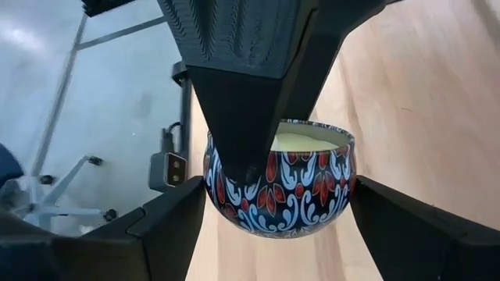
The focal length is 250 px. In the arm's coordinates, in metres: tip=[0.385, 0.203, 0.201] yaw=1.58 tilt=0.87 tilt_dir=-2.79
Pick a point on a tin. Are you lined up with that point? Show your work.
Tin: pixel (304, 194)
Where the gripper would land if lowered straight down: (275, 184)
Gap right in the image: about 0.016 m
Gap up in the image: about -0.010 m
Image right, in the arm's axes = (cos(yaw), sin(yaw)) = (cos(1.58), sin(1.58)) = (-0.009, 1.000)
Image up, in the arm's axes = (-sin(yaw), cos(yaw)) = (-1.000, -0.009)
Move = gap right * image right + gap up * image up = 0.016 * (-0.009, 1.000) + (-0.010) * (-1.000, -0.009) = (0.010, 0.016) m
Target = tip + move = (0.385, 0.203) + (0.010, 0.016) = (0.395, 0.219) m
Length of the move = sqrt(0.010^2 + 0.016^2) = 0.019 m
Lined up (within 0.02 m)? 0.019 < 0.02, so yes
